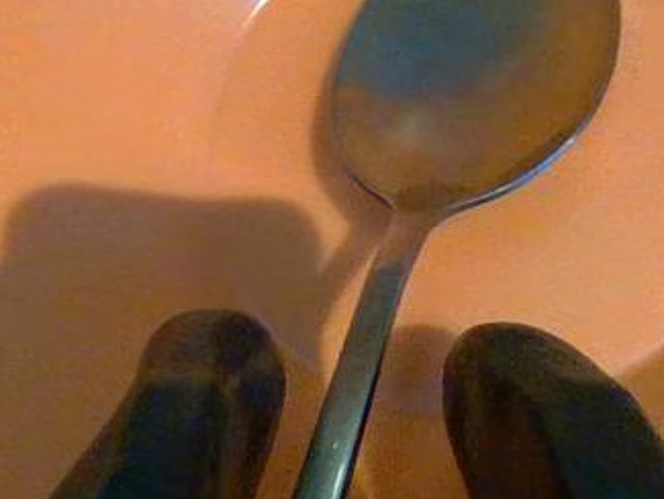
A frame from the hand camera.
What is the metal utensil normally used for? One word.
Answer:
Eating
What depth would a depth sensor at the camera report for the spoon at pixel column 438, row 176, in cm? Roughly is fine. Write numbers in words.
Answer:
thirteen centimetres
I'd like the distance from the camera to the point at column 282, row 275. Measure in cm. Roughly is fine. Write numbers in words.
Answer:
fourteen centimetres
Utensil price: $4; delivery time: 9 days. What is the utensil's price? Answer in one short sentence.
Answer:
The utensil's price is $4.
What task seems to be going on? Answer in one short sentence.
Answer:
The gripper seems to be reaching to grasp the metal utensil's handle, or letting go of it.
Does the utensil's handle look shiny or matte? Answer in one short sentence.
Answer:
The handle looks shiny, with bright highlights along it.
